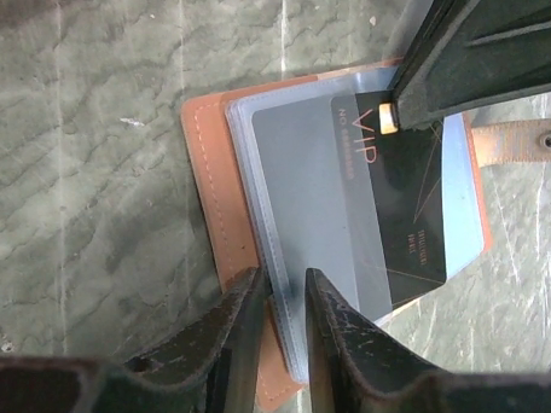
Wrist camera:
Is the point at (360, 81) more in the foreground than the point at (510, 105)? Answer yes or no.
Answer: yes
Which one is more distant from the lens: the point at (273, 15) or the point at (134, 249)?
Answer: the point at (273, 15)
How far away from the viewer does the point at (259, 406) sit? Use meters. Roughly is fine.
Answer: 0.16 m
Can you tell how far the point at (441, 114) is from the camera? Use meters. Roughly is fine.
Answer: 0.18 m
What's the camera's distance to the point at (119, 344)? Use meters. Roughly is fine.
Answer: 0.13 m
